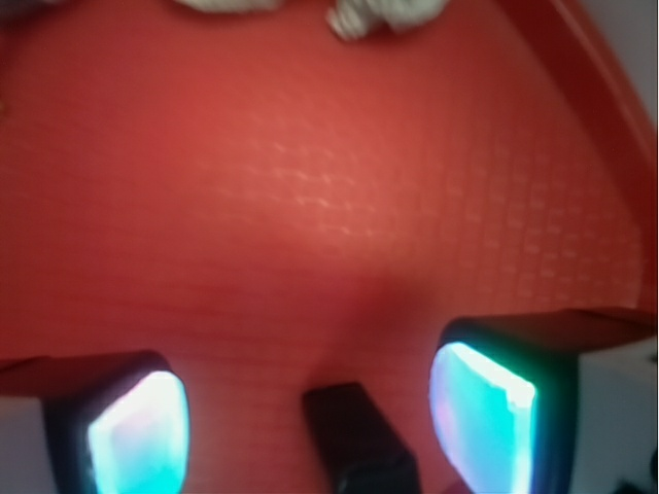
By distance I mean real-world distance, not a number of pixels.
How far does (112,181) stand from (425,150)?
0.367 feet

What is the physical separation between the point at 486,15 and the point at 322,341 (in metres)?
0.137

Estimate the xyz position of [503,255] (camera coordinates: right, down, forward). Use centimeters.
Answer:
(7.4, 0.1, 13.0)

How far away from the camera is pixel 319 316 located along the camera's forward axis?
0.126 meters

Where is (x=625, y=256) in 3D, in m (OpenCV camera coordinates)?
(0.133, 0.002, 0.133)

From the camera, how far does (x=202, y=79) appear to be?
0.114 meters

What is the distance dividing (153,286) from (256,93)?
7.7cm

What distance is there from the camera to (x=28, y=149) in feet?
0.362

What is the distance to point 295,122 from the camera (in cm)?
11.9

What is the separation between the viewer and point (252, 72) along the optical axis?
0.116m

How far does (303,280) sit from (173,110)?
0.245ft

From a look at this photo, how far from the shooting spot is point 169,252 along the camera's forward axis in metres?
0.119

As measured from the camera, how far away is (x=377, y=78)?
120mm

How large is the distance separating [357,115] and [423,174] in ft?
0.106

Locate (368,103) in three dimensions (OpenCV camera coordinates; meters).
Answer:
(0.020, -0.053, 0.120)

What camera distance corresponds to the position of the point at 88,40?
4.28 inches

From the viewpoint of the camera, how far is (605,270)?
5.25 inches

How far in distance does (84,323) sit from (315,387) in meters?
0.087
